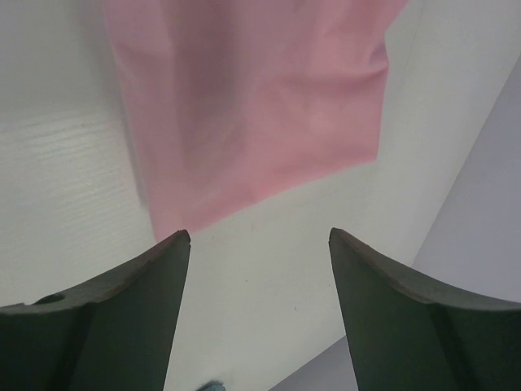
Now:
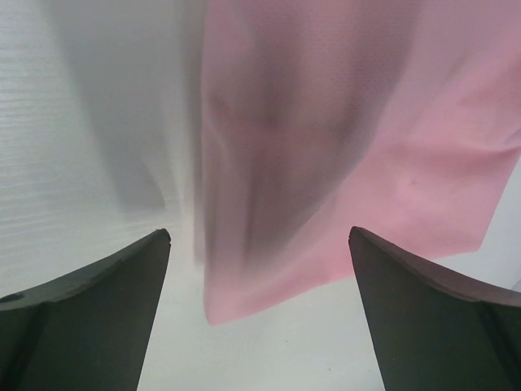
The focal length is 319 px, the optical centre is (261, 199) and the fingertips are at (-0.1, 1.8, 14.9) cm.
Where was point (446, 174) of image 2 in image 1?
[331, 96]
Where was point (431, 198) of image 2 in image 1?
[325, 118]
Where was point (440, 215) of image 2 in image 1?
[336, 132]
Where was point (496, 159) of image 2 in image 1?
[368, 79]
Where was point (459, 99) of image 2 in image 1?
[324, 33]
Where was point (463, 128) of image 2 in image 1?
[334, 55]
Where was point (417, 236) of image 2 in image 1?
[321, 153]
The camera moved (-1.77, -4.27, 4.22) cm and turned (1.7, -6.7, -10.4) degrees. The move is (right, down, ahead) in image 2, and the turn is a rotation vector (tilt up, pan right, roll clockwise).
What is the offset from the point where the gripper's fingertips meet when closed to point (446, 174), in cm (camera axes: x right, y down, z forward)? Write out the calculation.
Same point in image 1: (331, 96)
Lens distortion: small
Without the rotation = (331, 96) rotated by (-1.7, 6.7, 10.4) degrees = (388, 121)
Disparity in x = 388 − 446 = -58 px
Pixels from centre = 388 − 261 = 127 px
Depth = (focal length × move right − pixels from centre × move ahead) ÷ disparity = (319 × (-1.77) − 127 × 4.22) ÷ (-58) = (-564.63 − 535.94) ÷ (-58) = -1100.57 ÷ (-58) = 19.0 cm
Right of the camera ≈ 11.2 cm
Down from the camera ≈ -1.5 cm
From the fingertips = (right, down, depth) − fingertips = (11.2, -1.5, 19.0) − (-0.1, 1.8, 14.9) = (11.3, -3.3, 4.1) cm
Between the fingers? no
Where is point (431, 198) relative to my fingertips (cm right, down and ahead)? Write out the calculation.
Same point in image 1: (325, 118)
Lens distortion: small
Without the rotation = (325, 118) rotated by (-1.7, 6.7, 10.4) degrees = (377, 142)
Disparity in y = 142 − 198 = -56 px
Pixels from centre = 142 − 199 = -57 px
Depth = (focal length × move down − pixels from centre × move ahead) ÷ disparity = (319 × (-4.27) − (-57) × 4.22) ÷ (-56) = (-1362.13 − (-240.54)) ÷ (-56) = -1121.59 ÷ (-56) = 20.0 cm
Right of the camera = (x − centre x) × depth ÷ focal length = (431 − 261) × 20.0 ÷ 319 = 10.7 cm
Down from the camera = (y − centre y) × depth ÷ focal length = (198 − 199) × 20.0 ÷ 319 = -0.1 cm
From the fingertips = (right, down, depth) − fingertips = (10.7, -0.1, 20.0) − (-0.1, 1.8, 14.9) = (10.8, -1.9, 5.1) cm
Between the fingers? no
